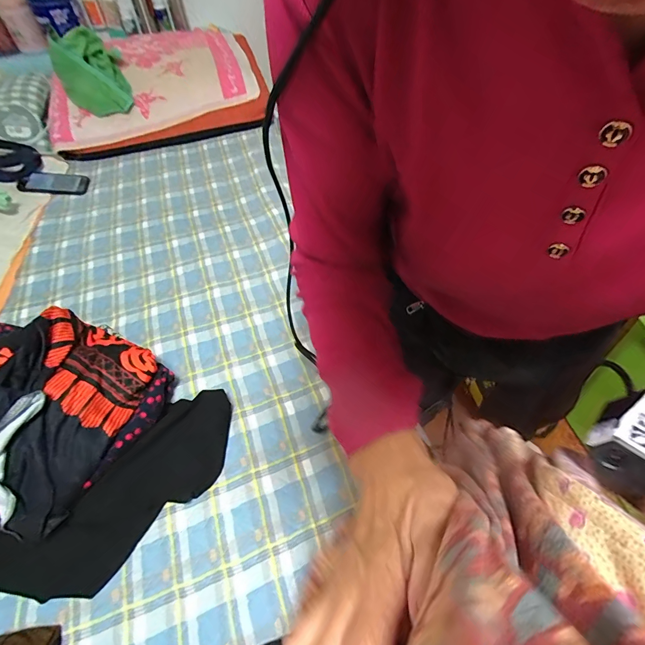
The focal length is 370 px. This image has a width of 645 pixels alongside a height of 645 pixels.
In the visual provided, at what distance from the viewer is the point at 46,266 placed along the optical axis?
89.2cm

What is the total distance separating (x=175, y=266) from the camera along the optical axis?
879 mm

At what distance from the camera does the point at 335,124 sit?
232 mm

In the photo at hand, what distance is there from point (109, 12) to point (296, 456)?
1753mm

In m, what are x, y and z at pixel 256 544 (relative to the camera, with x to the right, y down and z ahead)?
(-0.092, 0.308, 0.510)

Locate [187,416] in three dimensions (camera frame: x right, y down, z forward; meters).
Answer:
(-0.221, 0.154, 0.600)

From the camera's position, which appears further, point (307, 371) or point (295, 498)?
point (307, 371)

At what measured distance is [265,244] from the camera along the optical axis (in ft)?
2.97

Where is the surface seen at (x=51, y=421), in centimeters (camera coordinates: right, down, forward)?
(-37.4, 13.7, 50.8)

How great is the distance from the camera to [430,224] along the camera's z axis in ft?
0.90

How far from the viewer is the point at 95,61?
44.32 inches

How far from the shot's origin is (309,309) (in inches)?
13.89

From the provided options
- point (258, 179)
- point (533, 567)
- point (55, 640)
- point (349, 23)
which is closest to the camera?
point (533, 567)

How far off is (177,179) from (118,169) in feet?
0.68

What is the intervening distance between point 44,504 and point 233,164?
981 mm

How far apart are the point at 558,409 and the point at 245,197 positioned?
3.009ft

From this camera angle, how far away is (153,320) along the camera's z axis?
2.540 ft

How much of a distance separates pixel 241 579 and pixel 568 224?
0.55m

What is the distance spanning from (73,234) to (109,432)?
66.6cm

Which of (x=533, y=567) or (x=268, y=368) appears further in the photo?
(x=268, y=368)

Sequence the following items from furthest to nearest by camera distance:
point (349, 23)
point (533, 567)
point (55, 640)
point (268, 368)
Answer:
point (268, 368), point (55, 640), point (349, 23), point (533, 567)

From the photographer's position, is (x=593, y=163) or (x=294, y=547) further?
(x=294, y=547)

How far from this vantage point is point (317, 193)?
0.907 feet
